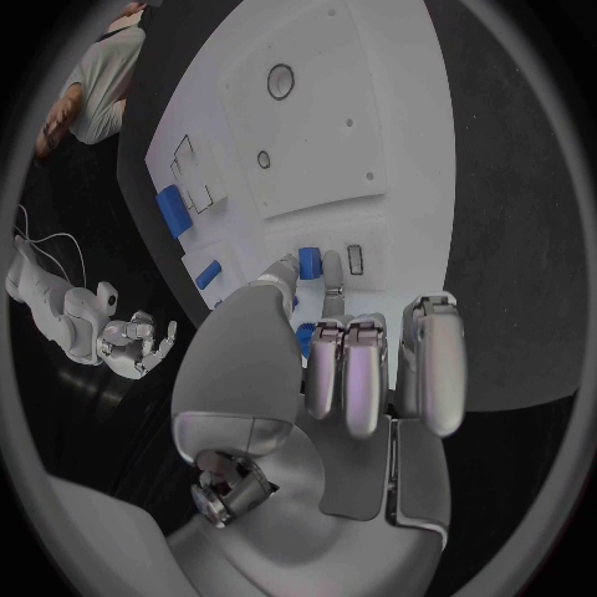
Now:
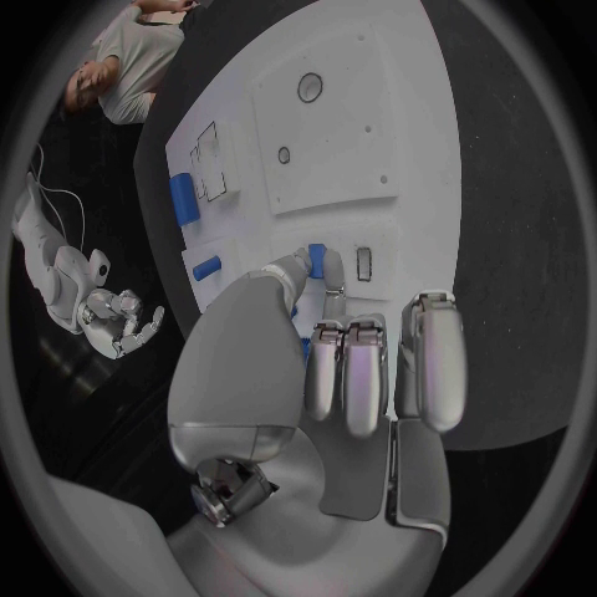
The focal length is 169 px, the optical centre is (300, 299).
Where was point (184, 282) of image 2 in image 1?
[190, 284]
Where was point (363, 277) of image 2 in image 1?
[356, 272]
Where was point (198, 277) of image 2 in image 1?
[202, 286]
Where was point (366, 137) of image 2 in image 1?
[347, 132]
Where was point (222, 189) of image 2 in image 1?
[208, 201]
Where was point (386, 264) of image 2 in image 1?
[377, 259]
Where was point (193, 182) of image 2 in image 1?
[179, 192]
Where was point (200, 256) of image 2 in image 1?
[200, 263]
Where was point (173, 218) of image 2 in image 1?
[167, 230]
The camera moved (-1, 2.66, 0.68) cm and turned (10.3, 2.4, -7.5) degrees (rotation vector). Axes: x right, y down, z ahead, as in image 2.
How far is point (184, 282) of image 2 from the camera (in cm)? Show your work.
Match in image 1: (190, 284)
Lens distortion: too large to triangulate
Depth by eye ≈ 33.7 cm
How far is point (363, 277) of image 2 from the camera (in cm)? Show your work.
Match in image 1: (356, 272)
Lens distortion: small
With the camera's turn undone = (356, 272) rotated by (-10.3, -2.4, 7.5) degrees = (349, 310)
Disparity in y = 310 - 277 = 33 px
Pixels from centre = 310 - 299 = 11 px
Depth = (focal length · move down - pixels from centre · move ahead) / disparity = (169 · 2.66 - 11 · 0.68) / 33 = (449.54 - 7.48) / 33 = 442.06 / 33 = 13.4 cm
